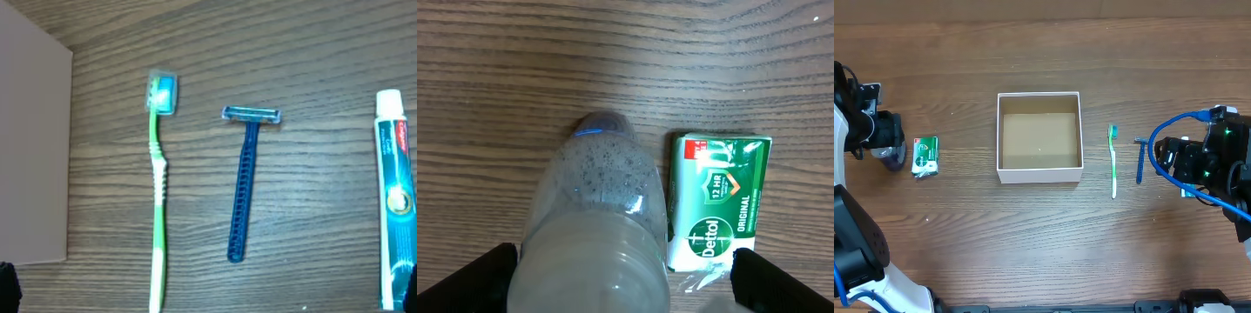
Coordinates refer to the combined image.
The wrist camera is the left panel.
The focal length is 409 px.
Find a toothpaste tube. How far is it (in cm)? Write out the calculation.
Location: (396, 215)
Opposite edges: (397, 90), (403, 307)
Span in the image = √((403 − 397)² + (307 − 90)²) = 217 px
Physical span ≈ 14.2 cm
Distance from the camera = focal length × physical span / span in the image = 409 × 14.2 / 217 = 26.8 cm
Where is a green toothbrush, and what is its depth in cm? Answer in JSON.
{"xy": [157, 196], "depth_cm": 31.5}
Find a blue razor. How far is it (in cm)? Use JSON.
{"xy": [243, 185], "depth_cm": 30.2}
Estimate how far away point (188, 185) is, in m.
0.320
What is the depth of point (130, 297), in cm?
31.1
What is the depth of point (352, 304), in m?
0.273
